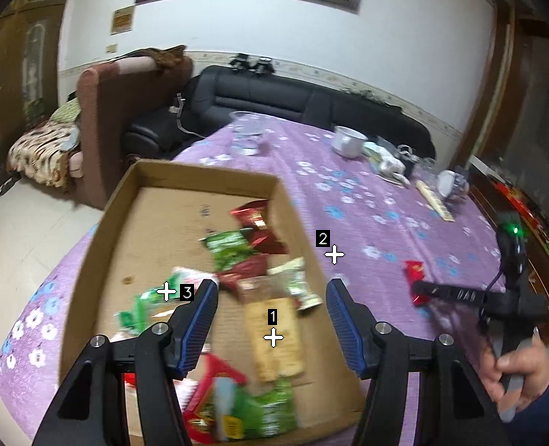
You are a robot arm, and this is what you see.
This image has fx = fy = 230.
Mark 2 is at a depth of 269 mm.
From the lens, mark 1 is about 153 mm away.
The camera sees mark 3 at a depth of 160 mm.
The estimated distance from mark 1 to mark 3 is 90 mm.
